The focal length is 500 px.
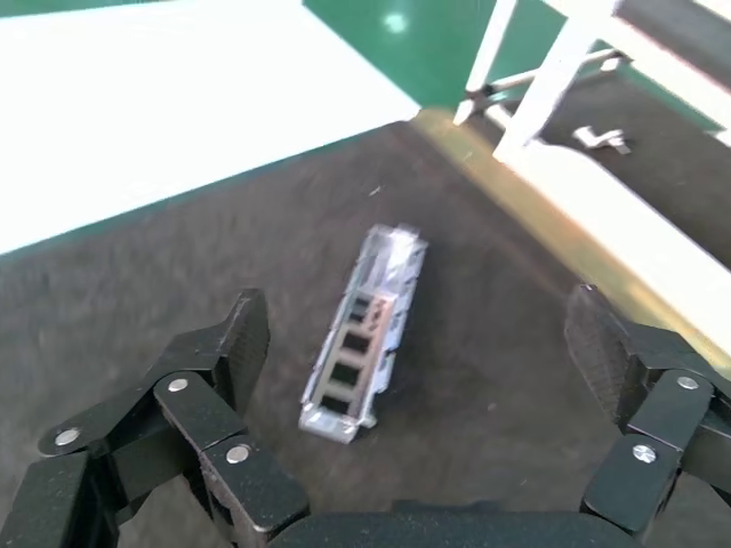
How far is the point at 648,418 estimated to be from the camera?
9.2cm

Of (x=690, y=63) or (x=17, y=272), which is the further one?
(x=690, y=63)

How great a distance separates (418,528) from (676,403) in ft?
0.205

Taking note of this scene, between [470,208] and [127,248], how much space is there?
0.213 meters

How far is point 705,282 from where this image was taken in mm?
420

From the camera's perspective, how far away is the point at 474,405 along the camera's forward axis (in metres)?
0.258

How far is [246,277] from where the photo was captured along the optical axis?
27.1 cm

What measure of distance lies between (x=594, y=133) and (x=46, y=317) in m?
1.220

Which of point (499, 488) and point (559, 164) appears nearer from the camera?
point (499, 488)

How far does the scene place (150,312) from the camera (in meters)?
0.247

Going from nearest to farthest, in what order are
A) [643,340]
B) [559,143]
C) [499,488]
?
1. [643,340]
2. [499,488]
3. [559,143]

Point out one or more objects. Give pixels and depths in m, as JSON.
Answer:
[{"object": "black container", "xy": [74, 307], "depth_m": 0.239}]

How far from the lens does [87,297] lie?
0.243 metres

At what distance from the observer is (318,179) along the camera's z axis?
12.76 inches

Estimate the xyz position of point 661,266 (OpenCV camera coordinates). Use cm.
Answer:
(25.7, -0.7, 41.8)

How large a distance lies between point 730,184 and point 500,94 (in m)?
0.662

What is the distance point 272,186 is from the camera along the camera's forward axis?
31.1cm

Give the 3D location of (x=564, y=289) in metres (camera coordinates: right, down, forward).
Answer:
(0.129, 0.010, 0.316)
